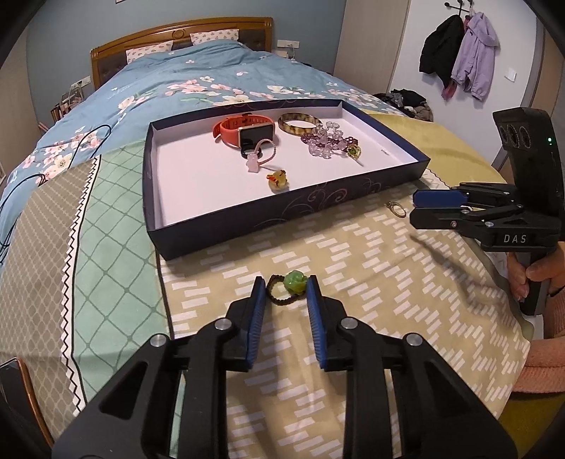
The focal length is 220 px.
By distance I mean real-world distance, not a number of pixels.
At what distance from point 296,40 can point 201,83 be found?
189.0 centimetres

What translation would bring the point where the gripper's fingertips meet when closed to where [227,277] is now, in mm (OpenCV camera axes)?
(-36, -3, 1)

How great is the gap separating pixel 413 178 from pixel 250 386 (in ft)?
0.866

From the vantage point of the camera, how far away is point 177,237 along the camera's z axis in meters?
0.121

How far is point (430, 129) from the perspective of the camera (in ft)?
1.301

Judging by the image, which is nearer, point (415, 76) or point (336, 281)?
point (336, 281)

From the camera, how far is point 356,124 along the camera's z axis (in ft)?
1.000

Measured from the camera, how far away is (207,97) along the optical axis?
46.8 cm

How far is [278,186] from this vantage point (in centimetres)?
17.8

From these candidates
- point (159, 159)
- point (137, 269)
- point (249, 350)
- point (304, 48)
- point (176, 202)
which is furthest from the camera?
point (304, 48)

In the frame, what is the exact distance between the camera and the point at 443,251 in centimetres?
16.4

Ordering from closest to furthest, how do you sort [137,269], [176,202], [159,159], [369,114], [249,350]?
[249,350]
[137,269]
[176,202]
[159,159]
[369,114]

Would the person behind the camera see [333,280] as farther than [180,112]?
No

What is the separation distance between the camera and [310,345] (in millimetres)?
109

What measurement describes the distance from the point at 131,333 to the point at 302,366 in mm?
102

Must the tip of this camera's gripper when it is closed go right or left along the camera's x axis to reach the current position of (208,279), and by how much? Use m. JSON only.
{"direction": "left", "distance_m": 0.048}

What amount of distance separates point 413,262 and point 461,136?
1692 millimetres

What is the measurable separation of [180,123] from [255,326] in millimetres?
250

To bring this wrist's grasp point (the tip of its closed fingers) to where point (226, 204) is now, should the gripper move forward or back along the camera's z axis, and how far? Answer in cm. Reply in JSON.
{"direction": "forward", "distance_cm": 4.0}

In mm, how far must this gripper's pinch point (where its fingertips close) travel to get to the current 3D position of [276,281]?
6

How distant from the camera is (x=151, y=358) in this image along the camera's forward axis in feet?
0.180

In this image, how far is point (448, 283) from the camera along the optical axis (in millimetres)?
142

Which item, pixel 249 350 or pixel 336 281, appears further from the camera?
pixel 336 281

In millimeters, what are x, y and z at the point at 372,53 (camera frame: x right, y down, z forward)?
(871, -1726, 1503)

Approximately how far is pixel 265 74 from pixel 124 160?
0.974 m

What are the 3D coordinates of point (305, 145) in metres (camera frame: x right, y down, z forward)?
(0.024, -0.096, 0.243)

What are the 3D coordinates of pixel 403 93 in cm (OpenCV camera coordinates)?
(95.4, -107.7, 130.6)
